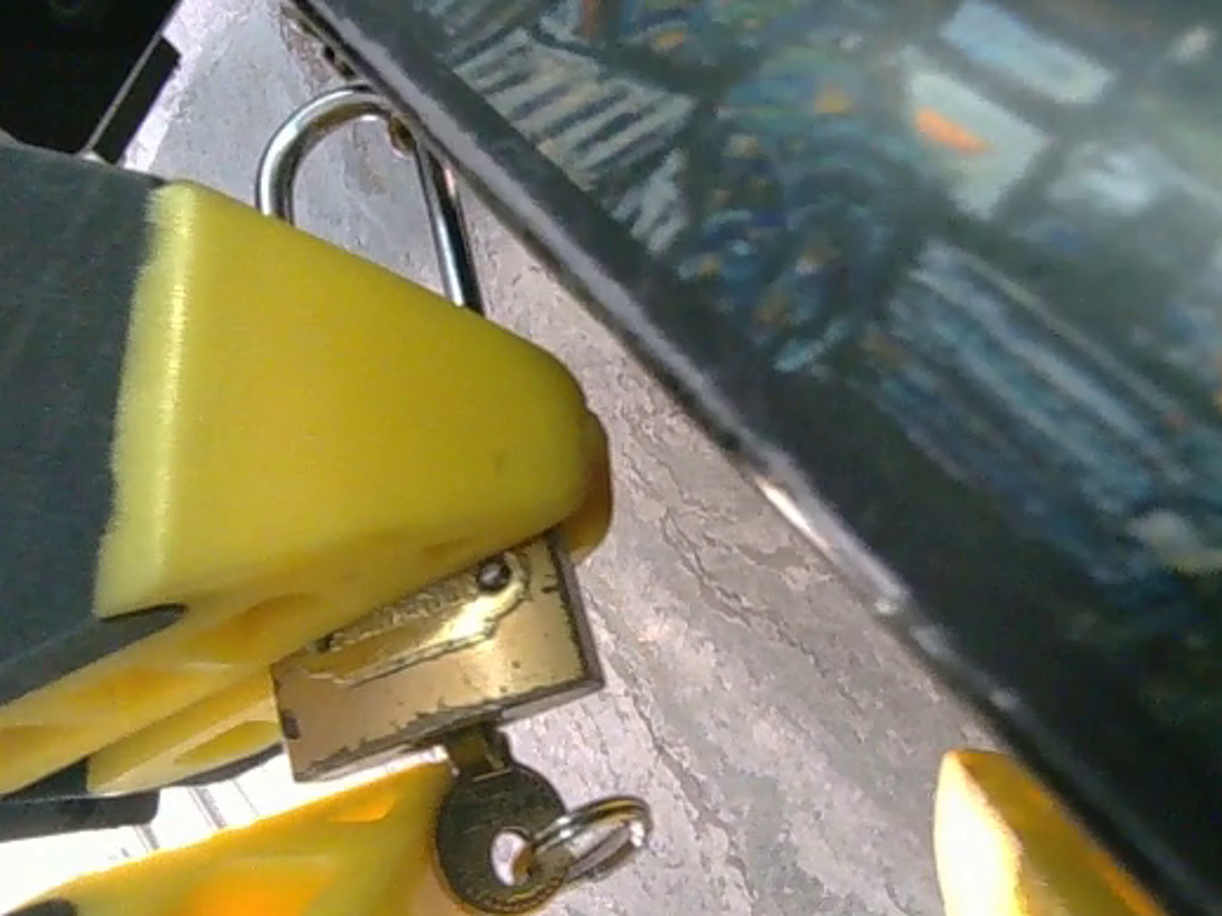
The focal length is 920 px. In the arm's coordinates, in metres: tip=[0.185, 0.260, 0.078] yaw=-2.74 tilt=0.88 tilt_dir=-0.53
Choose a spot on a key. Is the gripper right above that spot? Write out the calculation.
Key: at (495, 844)
Going straight down, the gripper lands at: (715, 801)
Gap right in the picture ≈ -0.014 m
Gap up in the picture ≈ -0.003 m
Picture right, in the arm's axes = (cos(yaw), sin(yaw)) = (cos(-2.74), sin(-2.74)) = (-0.920, -0.391)
Picture up, in the arm's axes = (-sin(yaw), cos(yaw)) = (0.391, -0.920)
Move = gap right × picture right + gap up × picture up = -0.014 × (-0.920, -0.391) + (-0.003) × (0.391, -0.920) = (0.012, 0.008) m
Target = tip + move = (0.185, 0.260) + (0.012, 0.008) = (0.197, 0.268) m
Distance to move = √(0.012² + 0.008²) = 0.014 m
Lined up (within 0.02 m)? 0.014 < 0.02, so yes
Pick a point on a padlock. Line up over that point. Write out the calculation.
Padlock: at (441, 655)
Going straight down, the gripper lands at: (715, 801)
Gap right in the picture ≈ -0.013 m
Gap up in the picture ≈ 0.014 m
Picture right, in the arm's axes = (cos(yaw), sin(yaw)) = (cos(-2.74), sin(-2.74)) = (-0.920, -0.391)
Picture up, in the arm's axes = (-sin(yaw), cos(yaw)) = (0.391, -0.920)
Move = gap right × picture right + gap up × picture up = -0.013 × (-0.920, -0.391) + 0.014 × (0.391, -0.920) = (0.017, -0.008) m
Target = tip + move = (0.185, 0.260) + (0.017, -0.008) = (0.202, 0.252) m
Distance to move = √(0.017² + (-0.008)²) = 0.019 m
Lined up to begin with (within 0.02 m)? 0.019 < 0.02, so yes
